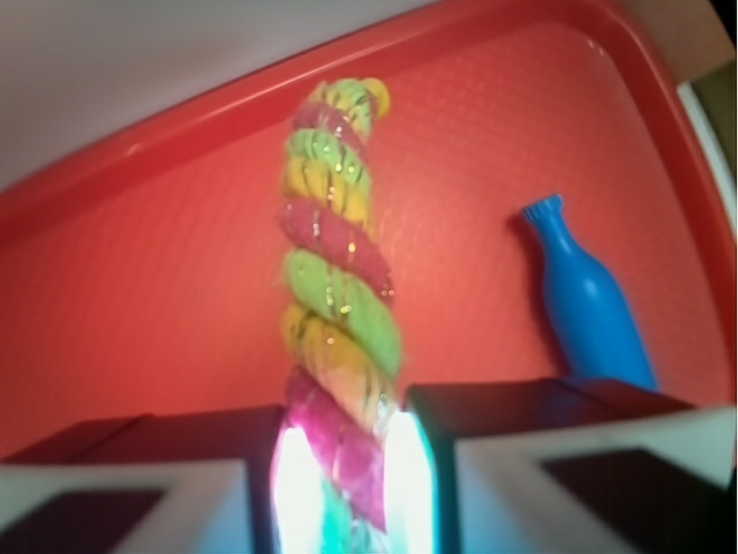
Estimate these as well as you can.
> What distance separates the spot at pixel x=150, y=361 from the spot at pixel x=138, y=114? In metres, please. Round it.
Roughly 0.11 metres.
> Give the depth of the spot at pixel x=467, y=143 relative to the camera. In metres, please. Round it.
About 0.19 metres.
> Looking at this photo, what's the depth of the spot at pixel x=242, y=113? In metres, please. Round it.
Approximately 0.17 metres.
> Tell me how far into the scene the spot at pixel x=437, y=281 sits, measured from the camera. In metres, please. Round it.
The spot at pixel x=437, y=281 sits about 0.19 metres away.
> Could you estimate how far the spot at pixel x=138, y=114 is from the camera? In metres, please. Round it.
Depth: 0.16 metres.
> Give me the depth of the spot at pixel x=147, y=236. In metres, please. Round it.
The spot at pixel x=147, y=236 sits about 0.17 metres away.
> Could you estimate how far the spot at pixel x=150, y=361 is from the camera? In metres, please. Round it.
Its depth is about 0.18 metres.
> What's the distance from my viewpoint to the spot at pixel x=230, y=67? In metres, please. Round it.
It's 0.16 metres away.
